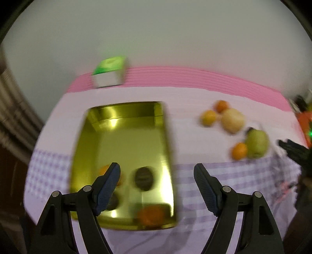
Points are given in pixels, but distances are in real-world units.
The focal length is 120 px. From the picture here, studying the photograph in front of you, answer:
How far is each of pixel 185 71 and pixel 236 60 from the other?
0.833ft

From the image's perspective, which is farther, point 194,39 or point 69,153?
point 194,39

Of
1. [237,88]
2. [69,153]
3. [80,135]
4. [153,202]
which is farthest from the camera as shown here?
[237,88]

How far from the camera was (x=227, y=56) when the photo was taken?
1.175 feet

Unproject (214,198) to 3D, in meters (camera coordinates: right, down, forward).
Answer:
(0.039, 0.044, 0.065)

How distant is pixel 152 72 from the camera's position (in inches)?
16.04

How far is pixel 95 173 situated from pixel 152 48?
0.44 metres

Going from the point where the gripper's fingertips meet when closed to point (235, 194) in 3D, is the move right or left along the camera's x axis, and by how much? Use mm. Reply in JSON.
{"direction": "right", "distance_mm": 55}

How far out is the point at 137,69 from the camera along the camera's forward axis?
42.3 cm

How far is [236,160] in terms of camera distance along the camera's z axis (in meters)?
0.21

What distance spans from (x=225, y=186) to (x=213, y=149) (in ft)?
0.59

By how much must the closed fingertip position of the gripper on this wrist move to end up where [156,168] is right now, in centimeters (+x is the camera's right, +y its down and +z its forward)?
(0.0, 3.2, 8.6)

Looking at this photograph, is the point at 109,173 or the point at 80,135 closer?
the point at 109,173

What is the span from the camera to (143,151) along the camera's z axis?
23.4cm

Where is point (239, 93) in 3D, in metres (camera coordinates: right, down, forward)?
(0.319, -0.149, 0.362)

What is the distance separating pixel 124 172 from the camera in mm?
210

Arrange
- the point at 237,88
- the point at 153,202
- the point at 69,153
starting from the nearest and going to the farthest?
the point at 153,202 → the point at 69,153 → the point at 237,88

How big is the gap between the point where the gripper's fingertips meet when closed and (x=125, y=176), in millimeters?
105

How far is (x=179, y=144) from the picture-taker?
0.24 metres

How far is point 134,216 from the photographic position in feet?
0.54

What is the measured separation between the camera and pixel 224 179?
7.77 inches

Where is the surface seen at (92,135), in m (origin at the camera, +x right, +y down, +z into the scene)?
(-0.149, 0.007, 0.249)

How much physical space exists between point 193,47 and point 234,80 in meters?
0.23

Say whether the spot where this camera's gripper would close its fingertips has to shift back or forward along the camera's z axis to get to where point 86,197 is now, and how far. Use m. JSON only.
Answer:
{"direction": "back", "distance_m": 0.070}

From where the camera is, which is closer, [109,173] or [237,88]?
[109,173]

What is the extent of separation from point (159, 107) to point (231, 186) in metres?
0.23

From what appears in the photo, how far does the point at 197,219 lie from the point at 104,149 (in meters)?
0.23
